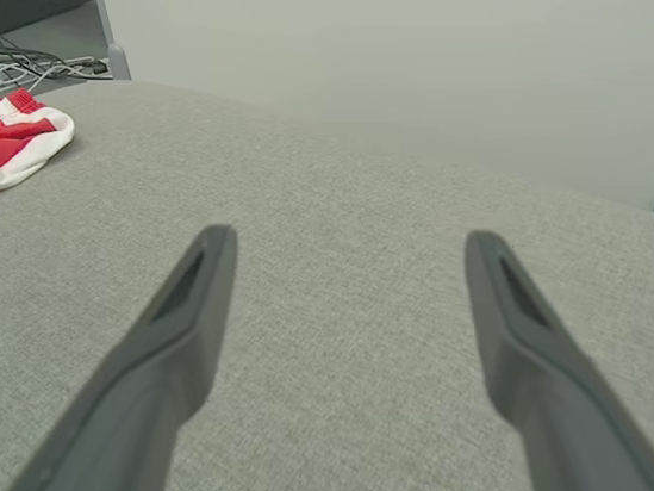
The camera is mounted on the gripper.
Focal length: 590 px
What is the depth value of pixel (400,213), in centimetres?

36.5 centimetres

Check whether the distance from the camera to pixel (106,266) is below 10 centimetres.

Nope

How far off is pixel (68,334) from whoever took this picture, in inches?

11.5 inches

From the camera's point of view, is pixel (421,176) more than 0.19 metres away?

Yep

